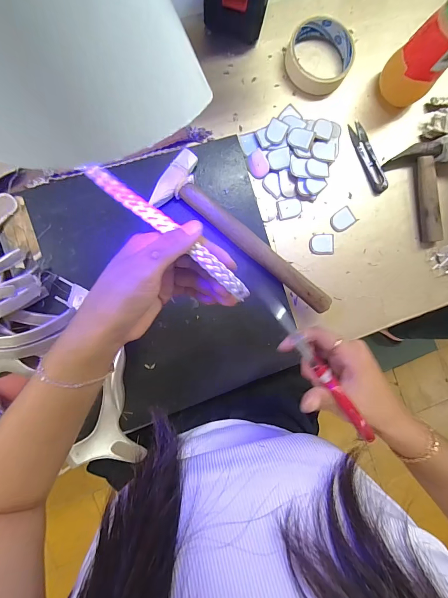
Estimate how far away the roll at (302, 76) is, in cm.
40.3
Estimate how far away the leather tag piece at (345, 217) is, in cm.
41.5
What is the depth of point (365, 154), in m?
0.412
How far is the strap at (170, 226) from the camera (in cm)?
24.5
